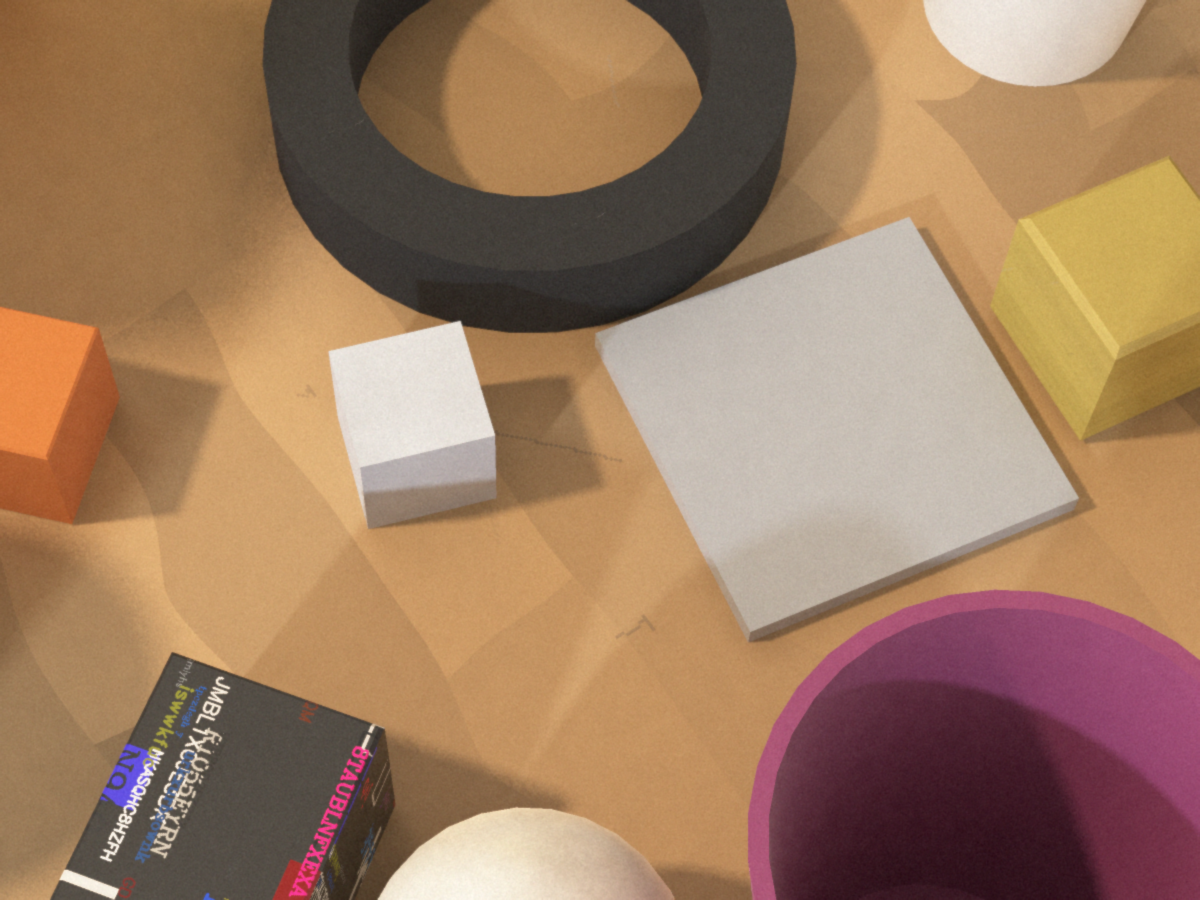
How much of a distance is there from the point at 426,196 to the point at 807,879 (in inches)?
6.35

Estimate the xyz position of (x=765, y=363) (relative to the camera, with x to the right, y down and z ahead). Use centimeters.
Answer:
(3.4, -1.8, 48.4)

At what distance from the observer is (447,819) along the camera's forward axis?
0.44 m

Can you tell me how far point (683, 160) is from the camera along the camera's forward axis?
0.48 meters

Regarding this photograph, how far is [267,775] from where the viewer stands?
0.40 metres

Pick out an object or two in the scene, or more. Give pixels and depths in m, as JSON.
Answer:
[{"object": "tile", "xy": [832, 427], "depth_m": 0.478}, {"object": "block", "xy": [1109, 296], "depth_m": 0.458}]

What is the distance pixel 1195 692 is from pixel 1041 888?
0.08 meters

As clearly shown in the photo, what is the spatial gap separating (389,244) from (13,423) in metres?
0.08

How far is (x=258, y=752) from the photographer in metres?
0.40

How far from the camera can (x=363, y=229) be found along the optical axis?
47.7cm

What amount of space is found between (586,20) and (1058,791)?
21.9 centimetres

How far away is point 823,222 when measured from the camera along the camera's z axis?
50.7cm

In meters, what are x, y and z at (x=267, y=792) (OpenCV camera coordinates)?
(-0.056, 0.058, 0.401)

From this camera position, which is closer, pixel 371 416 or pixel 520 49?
pixel 371 416

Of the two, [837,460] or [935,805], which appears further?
[837,460]

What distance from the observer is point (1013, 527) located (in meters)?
0.47

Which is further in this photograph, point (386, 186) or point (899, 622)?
point (386, 186)

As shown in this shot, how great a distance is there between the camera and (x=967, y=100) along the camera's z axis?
523mm
